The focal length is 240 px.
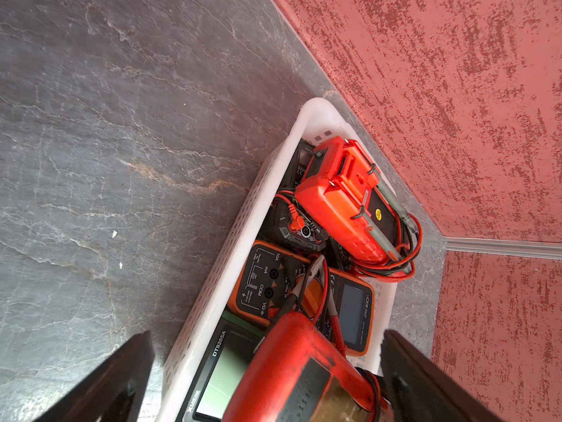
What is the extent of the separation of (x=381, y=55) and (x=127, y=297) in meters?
0.478

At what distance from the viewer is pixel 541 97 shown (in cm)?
37.9

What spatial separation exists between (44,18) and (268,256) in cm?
27.8

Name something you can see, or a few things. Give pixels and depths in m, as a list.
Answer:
- orange meter (257, 279): 0.242 m
- white perforated basket (233, 251): 0.186 m

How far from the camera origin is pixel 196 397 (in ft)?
0.617

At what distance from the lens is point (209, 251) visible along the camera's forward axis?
0.279 metres

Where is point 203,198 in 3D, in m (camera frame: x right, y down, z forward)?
(-0.092, -0.014, 0.275)

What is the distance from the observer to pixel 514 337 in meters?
0.681

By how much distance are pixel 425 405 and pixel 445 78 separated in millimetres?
465

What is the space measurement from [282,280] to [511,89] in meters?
0.441

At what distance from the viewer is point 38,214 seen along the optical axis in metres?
0.181

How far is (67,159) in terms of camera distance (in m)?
0.194

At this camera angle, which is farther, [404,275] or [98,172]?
[404,275]

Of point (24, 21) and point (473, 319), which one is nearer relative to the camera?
point (24, 21)

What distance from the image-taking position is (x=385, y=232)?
0.906 feet

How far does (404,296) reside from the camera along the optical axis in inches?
24.37

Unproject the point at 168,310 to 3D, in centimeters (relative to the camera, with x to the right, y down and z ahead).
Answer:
(-12.2, 10.0, 24.7)

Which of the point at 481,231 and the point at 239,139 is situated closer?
the point at 239,139
